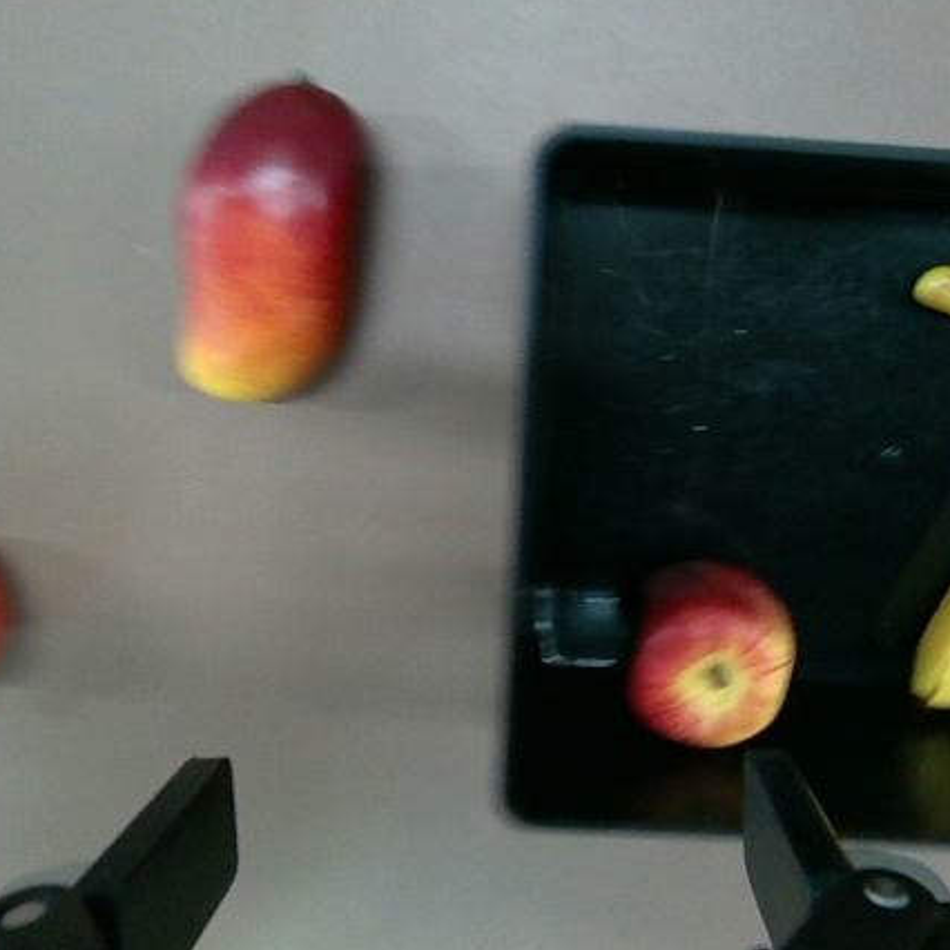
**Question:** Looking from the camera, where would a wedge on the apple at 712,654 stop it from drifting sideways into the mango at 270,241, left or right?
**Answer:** left

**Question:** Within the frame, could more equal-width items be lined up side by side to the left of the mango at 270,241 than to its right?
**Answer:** no

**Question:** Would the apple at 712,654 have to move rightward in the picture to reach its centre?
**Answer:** no

